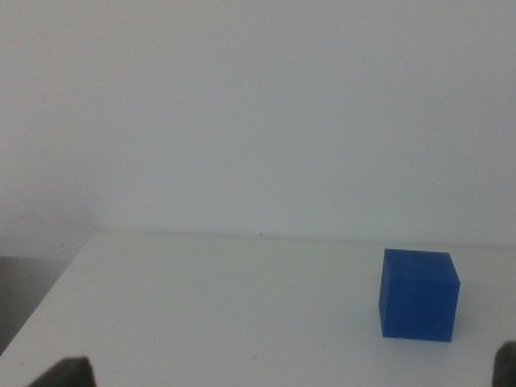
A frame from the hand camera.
Can you tell whether the blue cube is broader than 3 cm? Answer: Yes
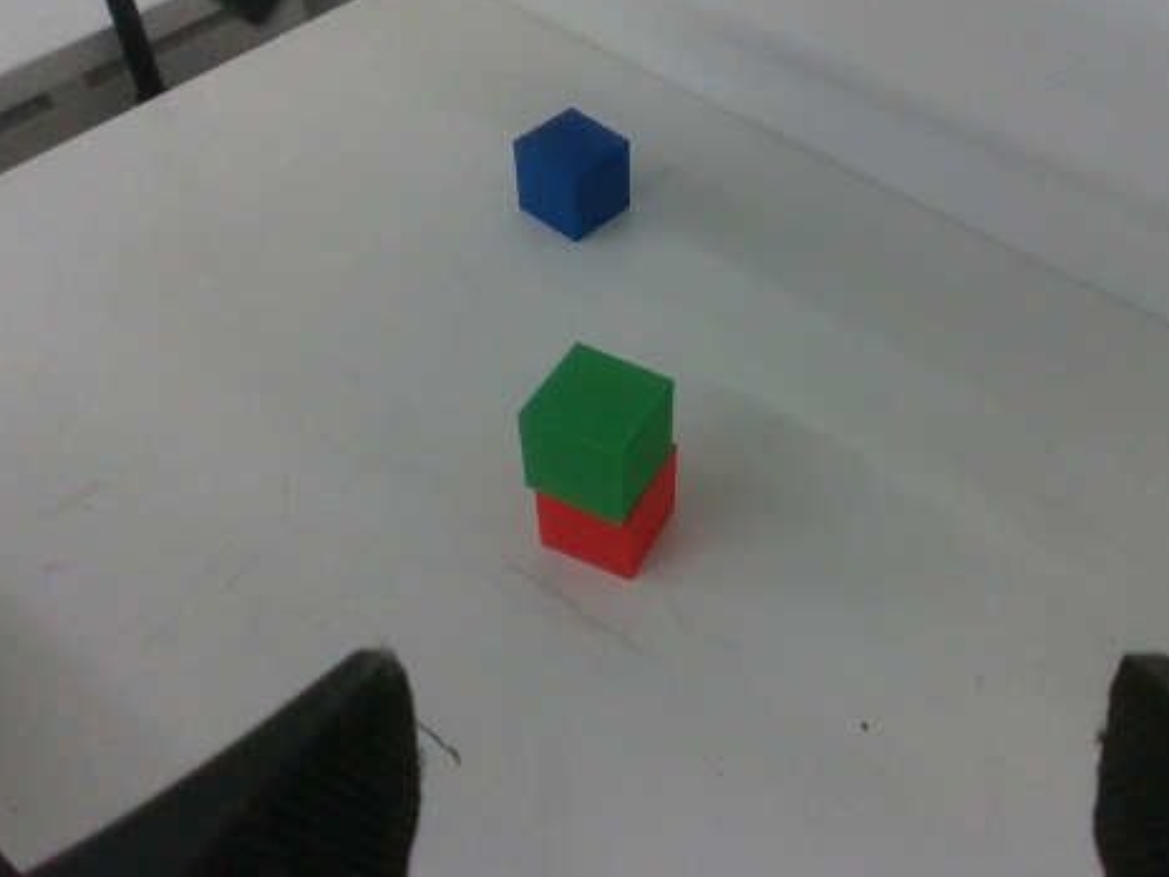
Can you tell whether the green cube at (598, 412) is broader than 3 cm? Answer: Yes
